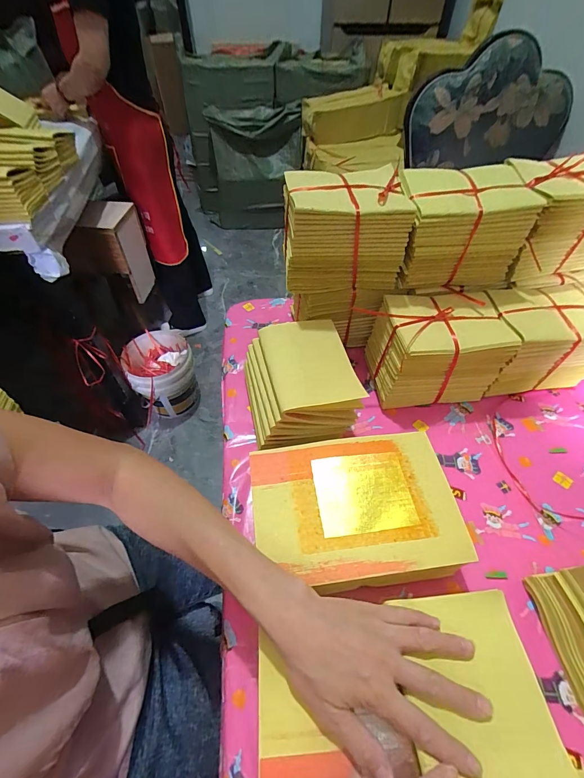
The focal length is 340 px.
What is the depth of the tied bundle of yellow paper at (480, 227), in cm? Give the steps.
Edges: (409, 198), (544, 198)
True size ≈ 20.0 cm
Size in the image = 544 - 409 = 135 px
Distance = focal length × true size / size in the image = 340 × 20.0 / 135 = 50.4 cm
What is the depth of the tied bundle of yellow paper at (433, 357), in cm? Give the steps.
Edges: (365, 347), (520, 347)
True size ≈ 24.1 cm
Size in the image = 520 - 365 = 155 px
Distance = focal length × true size / size in the image = 340 × 24.1 / 155 = 52.9 cm
